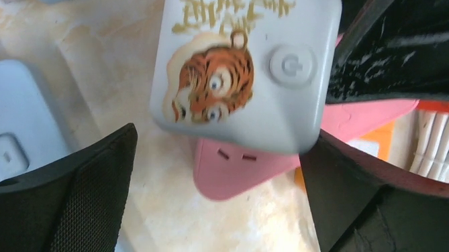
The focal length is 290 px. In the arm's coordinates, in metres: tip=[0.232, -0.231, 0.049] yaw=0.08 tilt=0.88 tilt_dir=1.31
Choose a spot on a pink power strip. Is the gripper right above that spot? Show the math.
Pink power strip: at (234, 167)
Going straight down, the gripper lands at: (218, 128)
Offset right in the image: about 0.010 m
Offset up in the image: about -0.023 m
Image right, in the arm's axes = (cos(yaw), sin(yaw)) = (cos(0.08), sin(0.08)) = (0.997, 0.080)
Image up, in the arm's axes = (-sin(yaw), cos(yaw)) = (-0.080, 0.997)
Move = offset right * image right + offset up * image up = 0.010 * (0.997, 0.080) + (-0.023) * (-0.080, 0.997) = (0.012, -0.022) m
New position = tip + move = (0.232, -0.231) + (0.012, -0.022) = (0.244, -0.253) m
Distance to move = sqrt(0.012^2 + (-0.022)^2) = 0.025 m
Lined up (within 0.02 m)? 0.025 >= 0.02, so no
